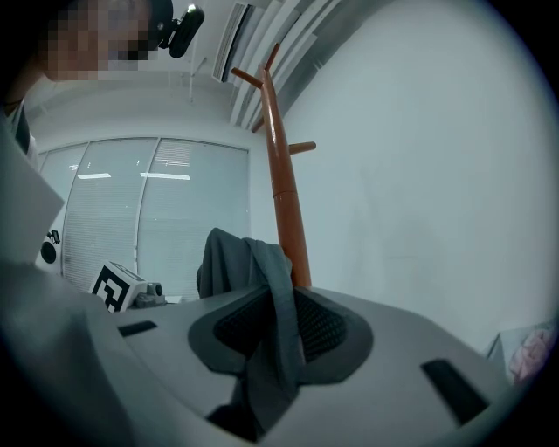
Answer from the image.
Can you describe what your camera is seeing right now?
A wide-angle view of a white room shows a wooden coat stand, a dark grey cloth held at your gripper, a person at the upper left and large glazed panels behind.
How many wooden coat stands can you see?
There is one wooden coat stand.
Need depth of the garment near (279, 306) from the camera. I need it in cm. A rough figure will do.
10 centimeters
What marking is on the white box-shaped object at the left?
It has a black-and-white square marker pattern, like a fiducial tag.
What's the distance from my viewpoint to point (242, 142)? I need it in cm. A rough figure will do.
135 centimeters
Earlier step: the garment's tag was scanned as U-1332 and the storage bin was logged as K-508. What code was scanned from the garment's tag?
U-1332
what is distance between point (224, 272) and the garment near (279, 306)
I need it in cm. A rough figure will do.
6 centimeters
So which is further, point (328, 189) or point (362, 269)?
point (328, 189)
